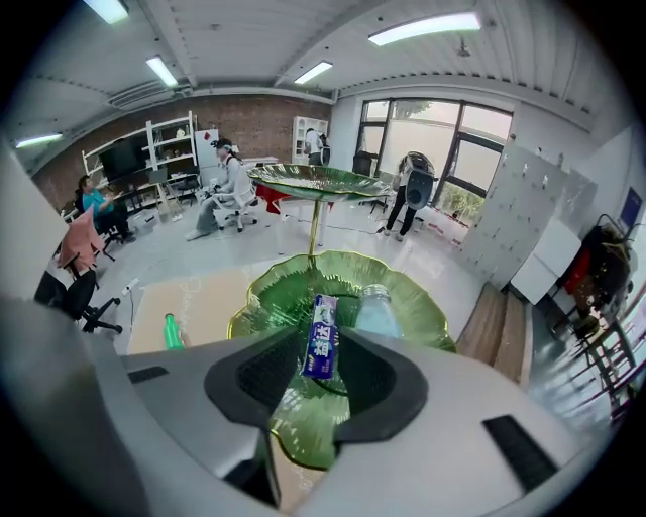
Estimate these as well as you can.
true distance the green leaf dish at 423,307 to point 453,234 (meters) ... 2.9
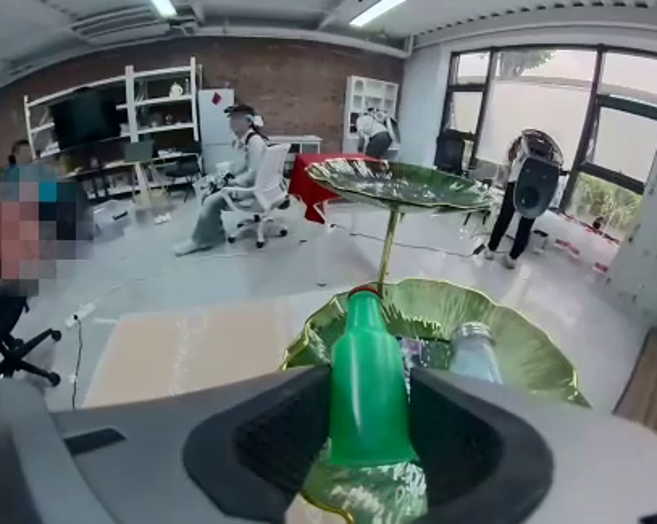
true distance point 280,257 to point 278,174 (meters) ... 0.7
